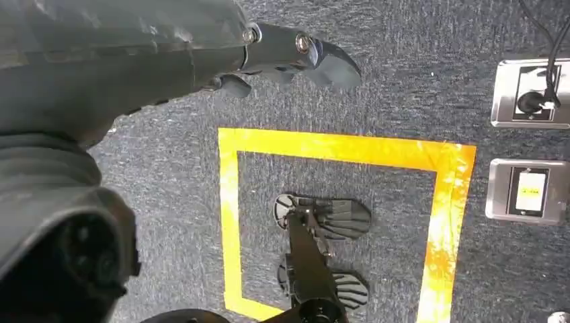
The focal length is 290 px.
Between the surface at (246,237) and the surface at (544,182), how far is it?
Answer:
25.7 in
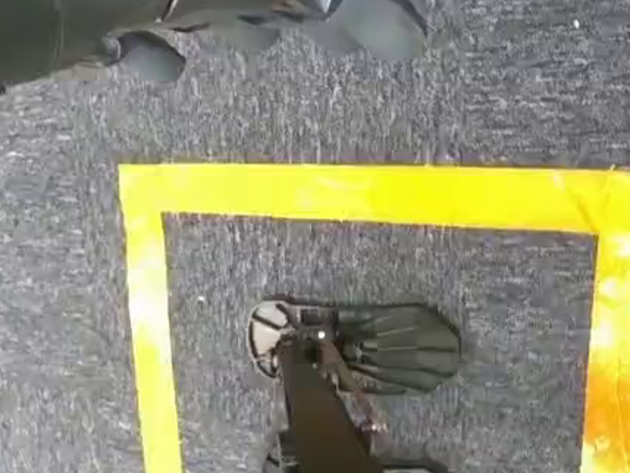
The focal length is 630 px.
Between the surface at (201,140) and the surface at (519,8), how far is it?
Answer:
13.5 in
